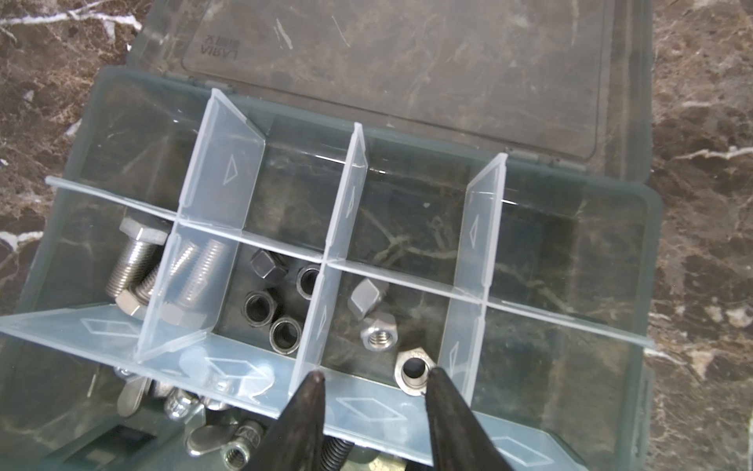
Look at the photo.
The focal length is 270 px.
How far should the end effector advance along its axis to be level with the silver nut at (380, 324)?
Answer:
about 5.8 cm
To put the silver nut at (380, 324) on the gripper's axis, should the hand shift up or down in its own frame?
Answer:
down
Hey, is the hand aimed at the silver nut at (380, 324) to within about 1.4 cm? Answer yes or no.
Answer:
no
